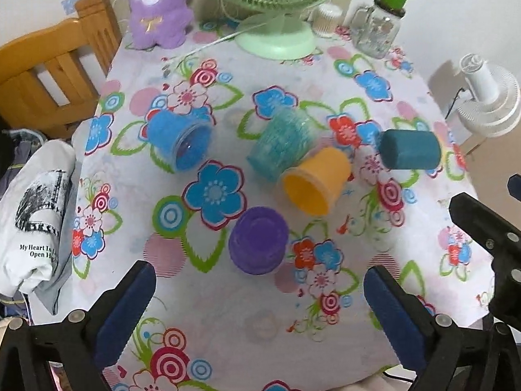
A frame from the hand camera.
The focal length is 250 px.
1. Report the depth value at the floral tablecloth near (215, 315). Give it in centimetres. Answer in JSON.
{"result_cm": 27.1}
2. Kindly provide the distance between the floral tablecloth and the small white cup near (327, 18). Give it in centimetres. Answer in JSON.
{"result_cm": 58.4}
3. Estimate depth: the purple cup near (258, 241). Give it in centimetres. Answer in JSON.
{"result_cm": 23.0}
4. How far does the orange cup near (315, 181) extend at its longest (centimetres)? Answer in JSON.
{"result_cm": 9.1}
5. Which one's further back, the wooden chair or the blue cup near (180, 141)? Answer in JSON.
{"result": "wooden chair"}
